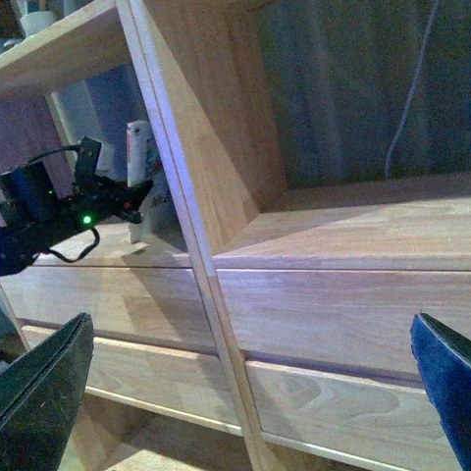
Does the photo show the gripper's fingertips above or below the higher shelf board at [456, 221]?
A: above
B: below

B

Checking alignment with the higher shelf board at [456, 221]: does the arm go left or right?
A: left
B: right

B

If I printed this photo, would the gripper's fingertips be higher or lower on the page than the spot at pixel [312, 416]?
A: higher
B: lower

A

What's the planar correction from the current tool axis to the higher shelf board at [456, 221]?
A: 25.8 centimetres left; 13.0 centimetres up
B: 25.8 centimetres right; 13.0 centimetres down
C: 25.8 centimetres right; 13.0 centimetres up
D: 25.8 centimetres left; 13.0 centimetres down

B

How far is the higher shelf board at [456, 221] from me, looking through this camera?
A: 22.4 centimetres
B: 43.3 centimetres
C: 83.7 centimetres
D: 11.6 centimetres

B

